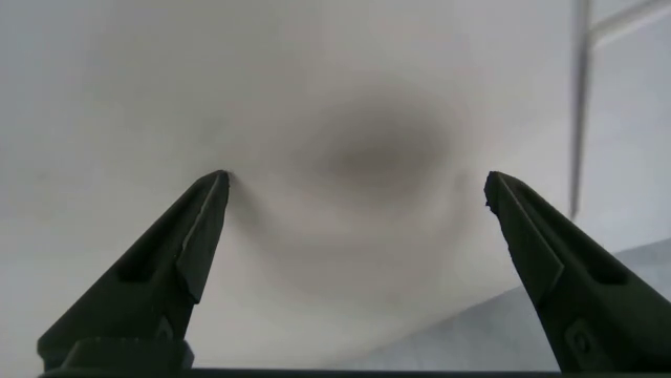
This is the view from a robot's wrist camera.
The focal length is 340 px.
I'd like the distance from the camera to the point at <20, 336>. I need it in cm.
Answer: Approximately 19.9cm.
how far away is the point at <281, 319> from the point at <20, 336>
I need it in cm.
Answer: Approximately 15.7cm.
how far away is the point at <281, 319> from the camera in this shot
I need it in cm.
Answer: Approximately 26.2cm.
